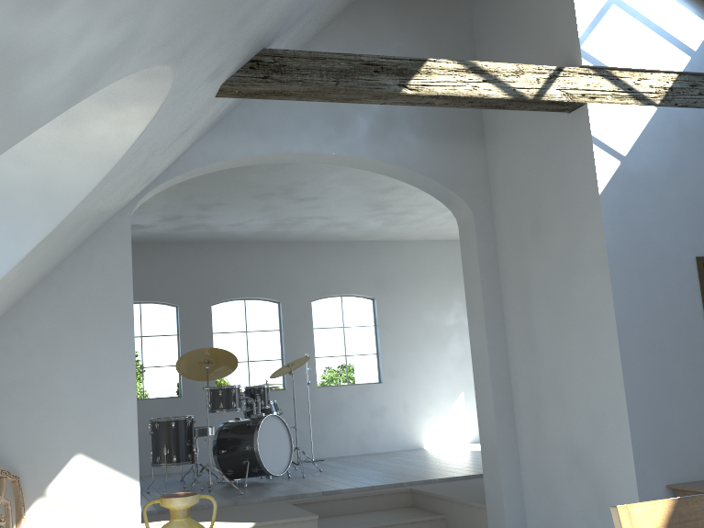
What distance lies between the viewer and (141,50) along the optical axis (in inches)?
102

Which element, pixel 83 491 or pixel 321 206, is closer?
pixel 83 491

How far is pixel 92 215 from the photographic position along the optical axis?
179 inches

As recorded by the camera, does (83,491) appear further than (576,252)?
No

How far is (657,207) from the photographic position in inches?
208

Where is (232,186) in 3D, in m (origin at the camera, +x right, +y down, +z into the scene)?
(-1.18, -0.76, 7.99)

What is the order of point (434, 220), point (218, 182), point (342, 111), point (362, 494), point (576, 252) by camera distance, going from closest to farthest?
point (576, 252)
point (342, 111)
point (362, 494)
point (218, 182)
point (434, 220)

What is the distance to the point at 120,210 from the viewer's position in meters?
5.35

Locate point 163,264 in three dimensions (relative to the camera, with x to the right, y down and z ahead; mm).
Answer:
(-2460, 12, 10537)

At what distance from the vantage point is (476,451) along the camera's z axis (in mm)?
10348

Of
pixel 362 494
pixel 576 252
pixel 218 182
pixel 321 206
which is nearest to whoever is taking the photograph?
pixel 576 252

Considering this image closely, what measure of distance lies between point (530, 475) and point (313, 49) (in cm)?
349

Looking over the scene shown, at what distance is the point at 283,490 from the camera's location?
7.58 metres

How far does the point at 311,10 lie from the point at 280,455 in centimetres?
501

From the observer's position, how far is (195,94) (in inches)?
158

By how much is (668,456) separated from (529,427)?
113 centimetres

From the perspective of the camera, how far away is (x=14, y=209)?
3.85m

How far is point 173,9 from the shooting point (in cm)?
251

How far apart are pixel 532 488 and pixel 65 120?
413cm

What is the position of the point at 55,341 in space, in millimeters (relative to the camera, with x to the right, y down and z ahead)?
(-1880, 489, 5083)

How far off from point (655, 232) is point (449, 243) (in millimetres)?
6813

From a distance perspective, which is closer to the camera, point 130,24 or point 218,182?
point 130,24

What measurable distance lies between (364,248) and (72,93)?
9.25 meters
